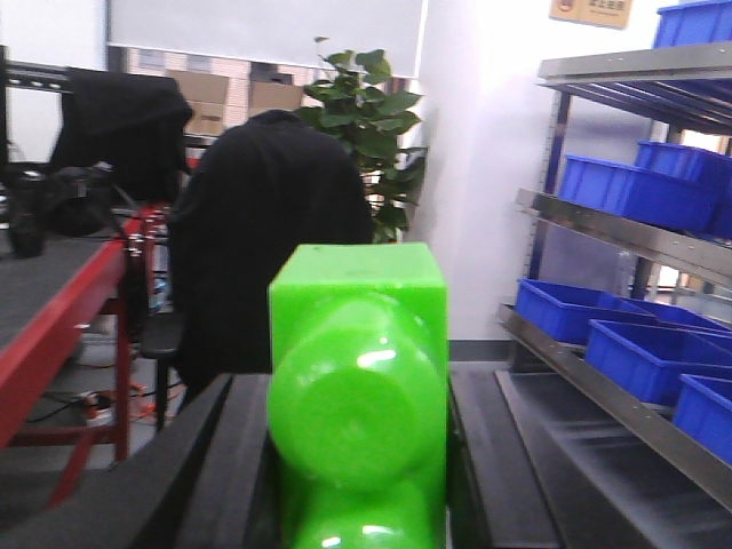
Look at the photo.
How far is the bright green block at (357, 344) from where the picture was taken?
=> Roughly 3.2 inches.
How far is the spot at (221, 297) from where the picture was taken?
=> Roughly 52.8 inches.
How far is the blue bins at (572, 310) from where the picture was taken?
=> Roughly 86.5 inches.
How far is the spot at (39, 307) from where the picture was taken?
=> Roughly 40.9 inches.
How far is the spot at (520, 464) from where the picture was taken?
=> Roughly 3.1 inches.
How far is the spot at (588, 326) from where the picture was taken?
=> Roughly 87.6 inches.
